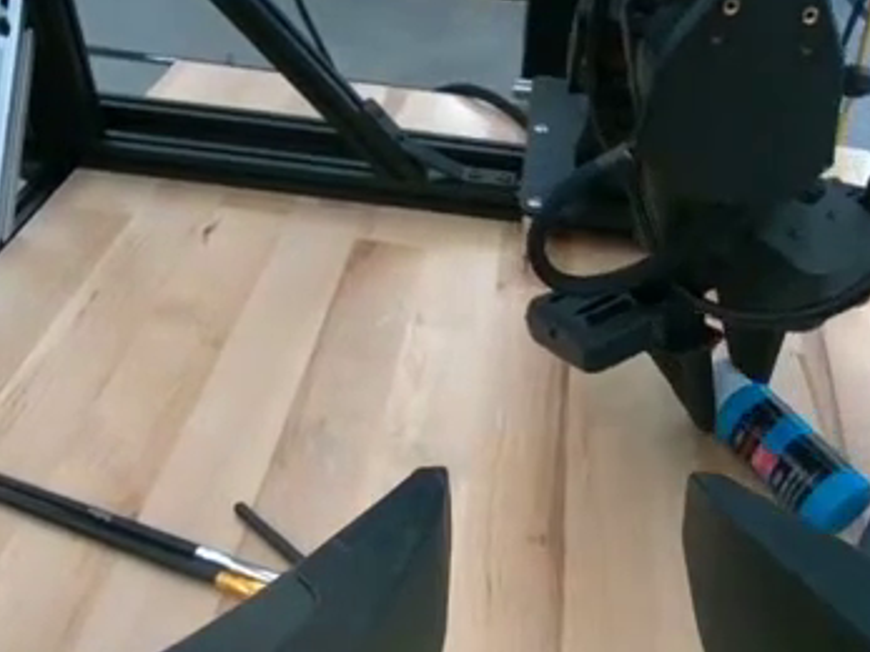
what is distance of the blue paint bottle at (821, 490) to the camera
Its depth is about 0.353 meters.

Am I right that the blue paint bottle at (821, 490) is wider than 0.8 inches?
Yes

